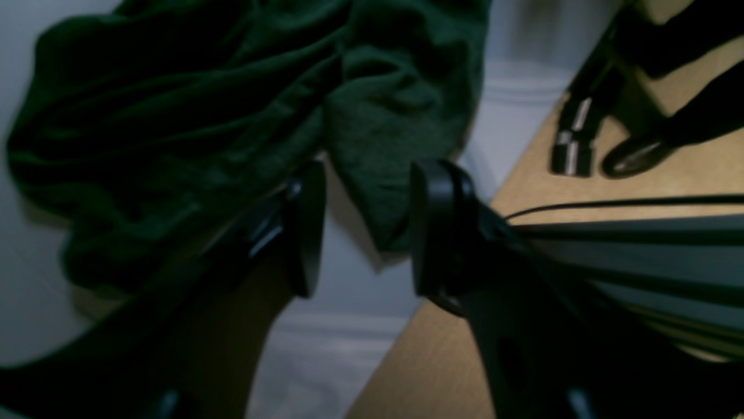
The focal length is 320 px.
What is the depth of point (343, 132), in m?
0.219
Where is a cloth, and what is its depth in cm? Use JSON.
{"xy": [195, 92], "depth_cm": 21.5}
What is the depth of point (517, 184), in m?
0.989
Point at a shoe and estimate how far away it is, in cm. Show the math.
Position in the image: (639, 155)
Opposite edges: (632, 138), (644, 171)
Size in pixels = √((644 − 632)² + (171 − 138)²) = 35 px
Real size ≈ 10.8 cm
Distance from the camera = focal length × real size / size in pixels = 320 × 10.8 / 35 = 98.7 cm
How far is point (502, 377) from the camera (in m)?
0.078
